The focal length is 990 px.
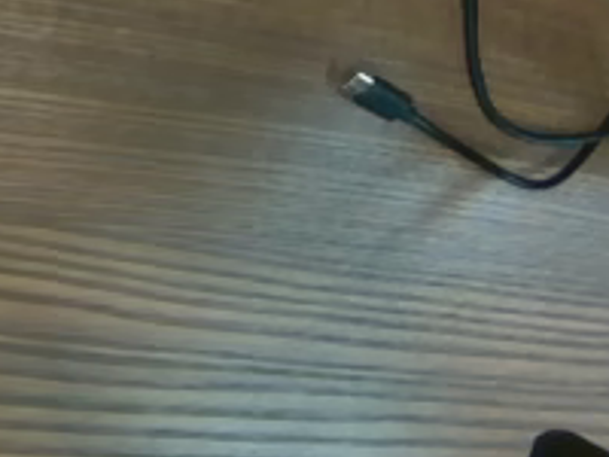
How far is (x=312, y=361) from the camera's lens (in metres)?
0.338

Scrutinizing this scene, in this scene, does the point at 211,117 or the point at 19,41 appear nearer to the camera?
the point at 19,41

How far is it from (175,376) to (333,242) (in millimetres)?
66

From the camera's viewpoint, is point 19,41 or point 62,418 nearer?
point 19,41

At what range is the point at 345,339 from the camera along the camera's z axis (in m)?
0.343

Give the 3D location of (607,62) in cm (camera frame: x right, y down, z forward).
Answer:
(10.0, -5.8, 36.6)

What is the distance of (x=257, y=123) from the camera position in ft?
0.995

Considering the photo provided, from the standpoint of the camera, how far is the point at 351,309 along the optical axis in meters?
0.341

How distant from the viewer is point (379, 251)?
1.114ft

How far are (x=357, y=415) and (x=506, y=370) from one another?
61 mm

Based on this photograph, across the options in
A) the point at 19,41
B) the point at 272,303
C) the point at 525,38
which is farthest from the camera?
the point at 525,38

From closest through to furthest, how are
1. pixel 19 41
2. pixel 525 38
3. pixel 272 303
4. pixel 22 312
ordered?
pixel 19 41 < pixel 22 312 < pixel 272 303 < pixel 525 38

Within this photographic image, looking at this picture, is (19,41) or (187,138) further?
(187,138)

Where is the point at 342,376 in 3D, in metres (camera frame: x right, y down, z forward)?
(0.011, 0.048, 0.347)

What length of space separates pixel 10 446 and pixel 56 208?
0.074 metres

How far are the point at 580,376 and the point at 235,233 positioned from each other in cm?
15.7

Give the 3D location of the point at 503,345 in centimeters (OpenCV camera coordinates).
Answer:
(6.6, 4.0, 37.8)

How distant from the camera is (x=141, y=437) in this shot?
31.4 cm

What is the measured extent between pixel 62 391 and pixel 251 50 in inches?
4.60

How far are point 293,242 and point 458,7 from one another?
0.091 m

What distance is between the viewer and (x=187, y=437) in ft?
1.057

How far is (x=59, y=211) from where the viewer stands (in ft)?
0.914

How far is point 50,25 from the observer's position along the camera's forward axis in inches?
10.31
